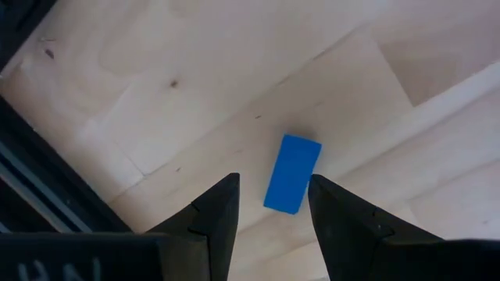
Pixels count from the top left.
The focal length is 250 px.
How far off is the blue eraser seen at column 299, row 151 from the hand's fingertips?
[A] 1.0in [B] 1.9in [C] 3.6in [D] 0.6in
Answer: [A] 1.0in
